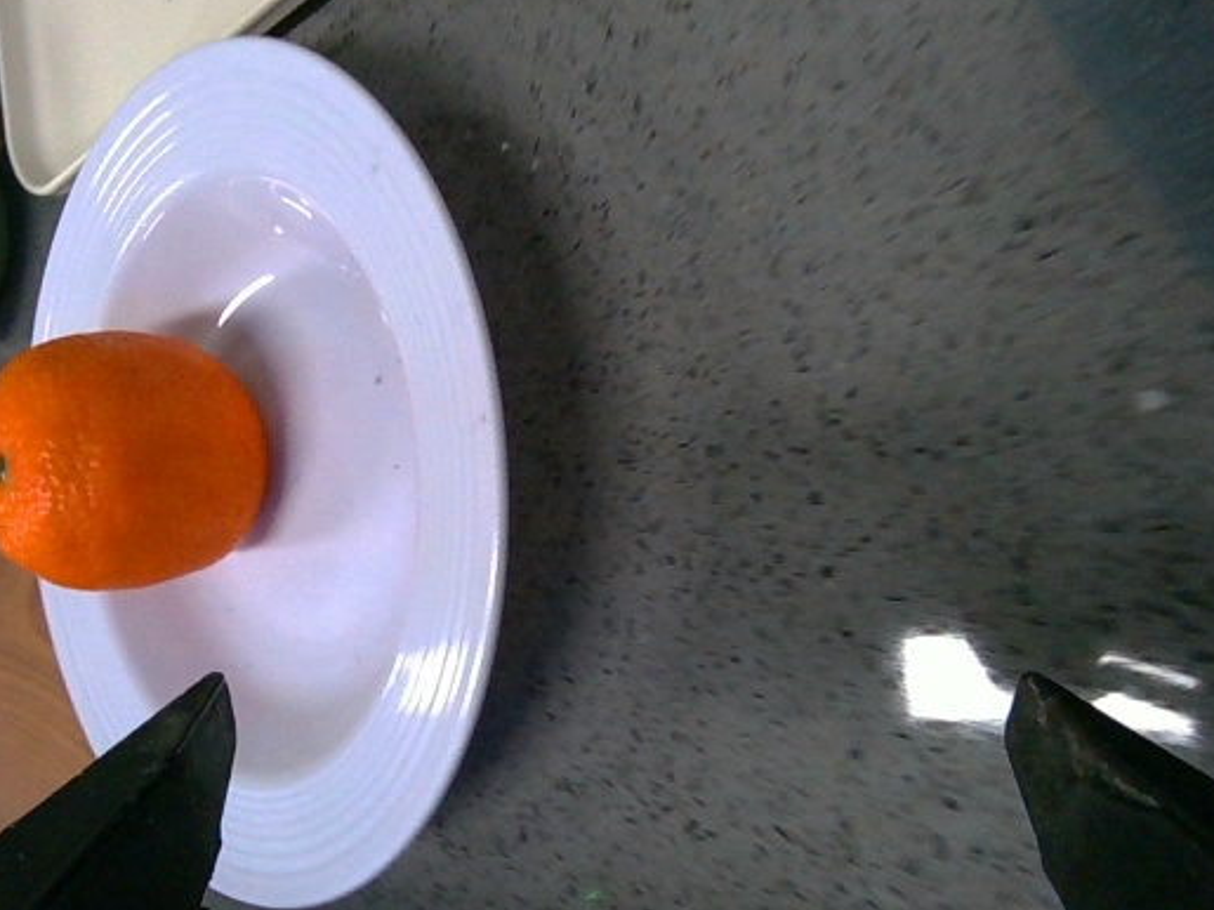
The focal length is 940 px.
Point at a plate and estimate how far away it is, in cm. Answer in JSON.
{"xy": [253, 215], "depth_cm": 25.8}
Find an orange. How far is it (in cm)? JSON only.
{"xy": [116, 475], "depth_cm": 23.3}
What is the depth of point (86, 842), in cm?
7.3
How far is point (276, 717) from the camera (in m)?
0.259
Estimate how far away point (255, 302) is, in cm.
27.8
